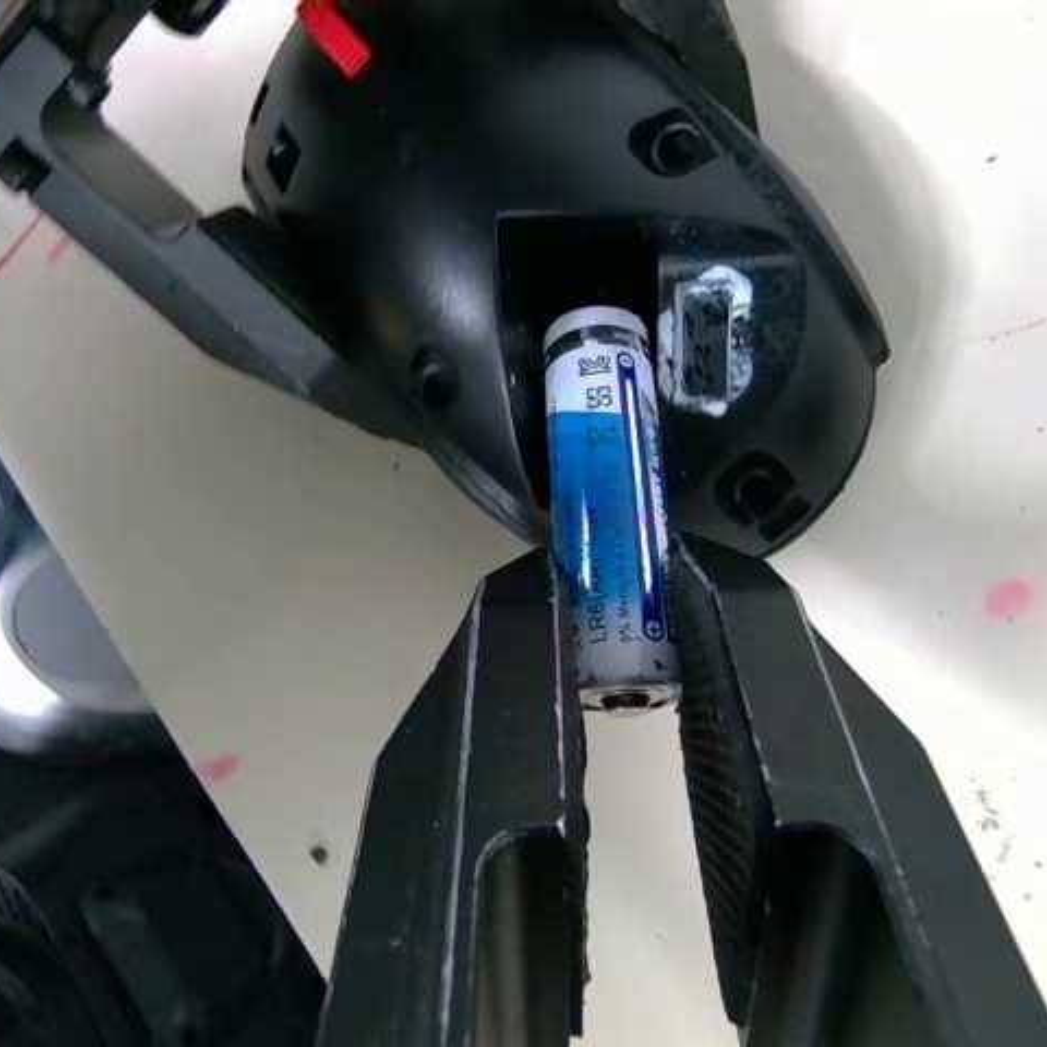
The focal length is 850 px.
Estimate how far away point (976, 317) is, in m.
0.114
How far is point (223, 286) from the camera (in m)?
0.115
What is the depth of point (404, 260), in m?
0.115
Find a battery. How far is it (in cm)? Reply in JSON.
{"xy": [609, 526], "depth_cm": 9.3}
